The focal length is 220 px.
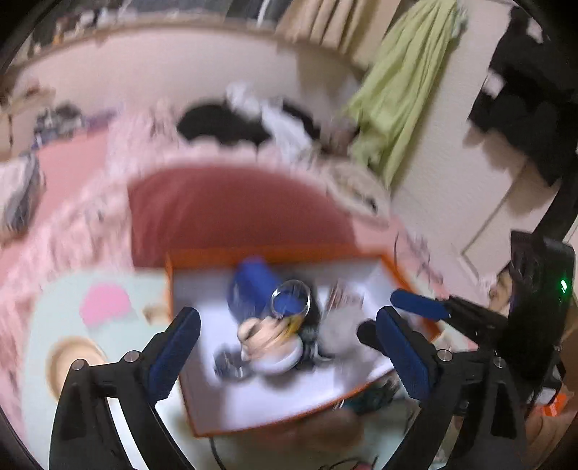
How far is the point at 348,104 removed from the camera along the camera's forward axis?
816 millimetres

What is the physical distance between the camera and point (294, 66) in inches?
35.13

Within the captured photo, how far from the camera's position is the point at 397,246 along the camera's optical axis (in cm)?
72.0

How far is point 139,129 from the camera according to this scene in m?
0.638

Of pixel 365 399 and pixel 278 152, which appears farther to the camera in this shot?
pixel 278 152

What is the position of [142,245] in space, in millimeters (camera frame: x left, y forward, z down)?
(176, 227, 0)

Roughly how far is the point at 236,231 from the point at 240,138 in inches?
26.21

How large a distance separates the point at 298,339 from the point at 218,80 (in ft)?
3.889

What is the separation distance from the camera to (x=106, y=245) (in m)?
0.319

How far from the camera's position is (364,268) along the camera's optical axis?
10.09 inches

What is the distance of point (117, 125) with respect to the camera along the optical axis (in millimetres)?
658

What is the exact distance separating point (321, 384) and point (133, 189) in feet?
1.260

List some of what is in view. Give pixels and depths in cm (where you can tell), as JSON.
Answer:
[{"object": "orange box", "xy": [274, 421]}, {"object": "dark red cushion", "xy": [231, 210], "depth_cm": 24.4}, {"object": "blue case", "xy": [253, 286], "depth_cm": 16.0}]

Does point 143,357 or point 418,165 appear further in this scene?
point 418,165

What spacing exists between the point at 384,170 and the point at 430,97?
0.430 meters

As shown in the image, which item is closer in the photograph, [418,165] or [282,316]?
[282,316]

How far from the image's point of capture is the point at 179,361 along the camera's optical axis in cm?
7.6

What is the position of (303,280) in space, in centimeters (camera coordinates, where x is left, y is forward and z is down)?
(-1.5, 21.8, 3.4)
